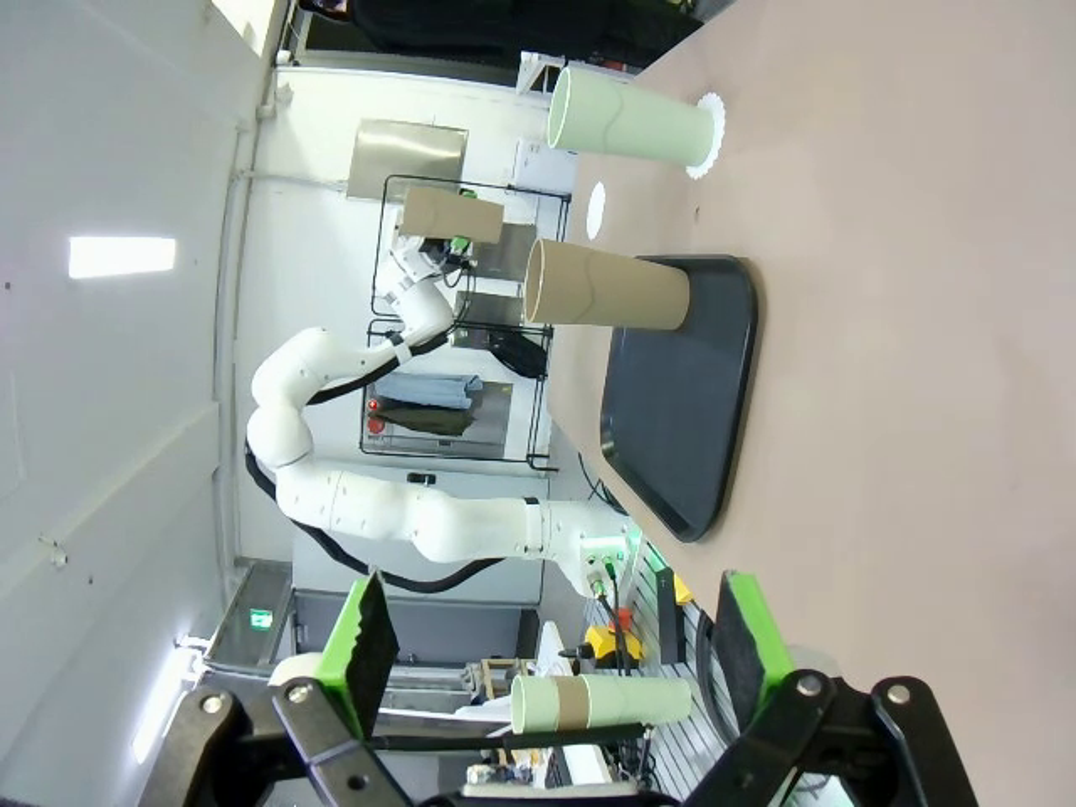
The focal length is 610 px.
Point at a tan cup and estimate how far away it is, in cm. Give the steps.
Position in the image: (577, 284)
Opposite edges: (603, 323), (611, 254)
Apparent span = √((611 - 603)² + (323 - 254)²) = 69 px
Real span ≈ 6.8 cm
Distance = focal length × real span / apparent span = 610 × 6.8 / 69 = 60.1 cm
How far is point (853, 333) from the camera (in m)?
0.358
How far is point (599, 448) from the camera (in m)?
0.849
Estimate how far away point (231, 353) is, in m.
3.960
